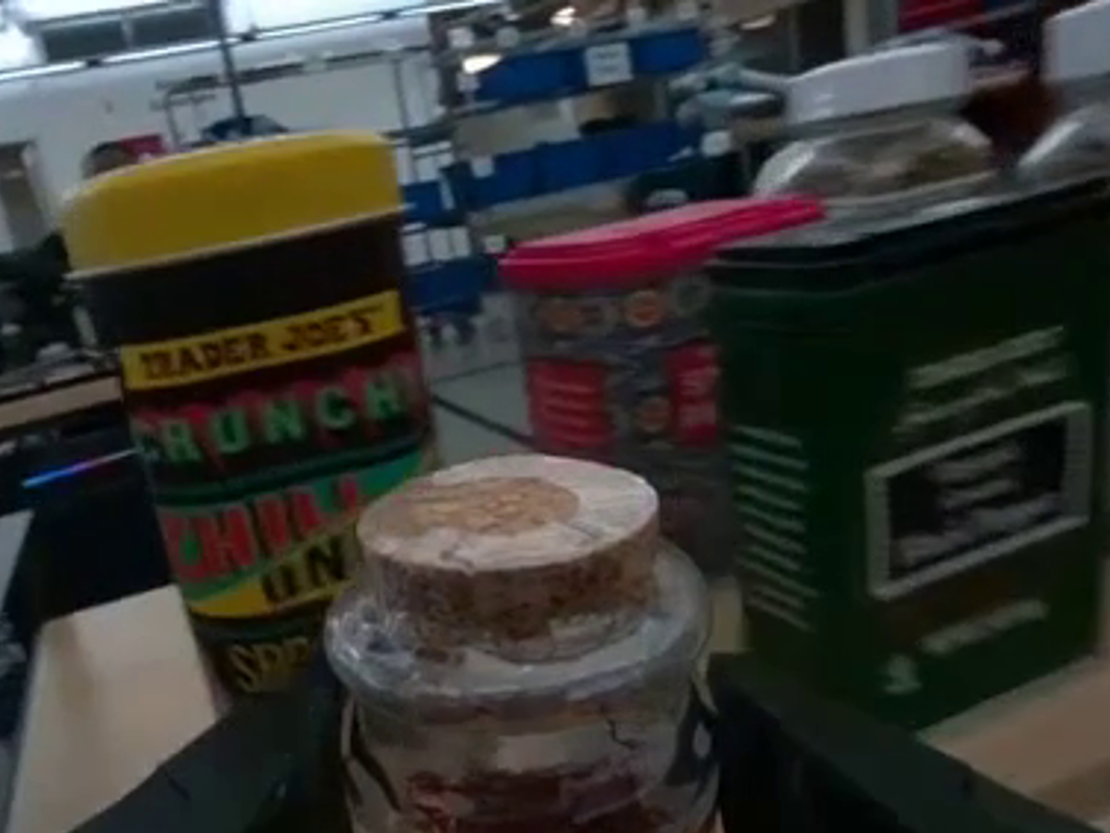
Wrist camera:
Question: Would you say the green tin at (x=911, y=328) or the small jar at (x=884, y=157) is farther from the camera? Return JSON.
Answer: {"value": "small jar"}

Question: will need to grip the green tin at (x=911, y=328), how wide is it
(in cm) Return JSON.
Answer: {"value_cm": 6.2}

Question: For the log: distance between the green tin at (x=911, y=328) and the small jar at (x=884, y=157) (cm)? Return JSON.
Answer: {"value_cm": 13.5}

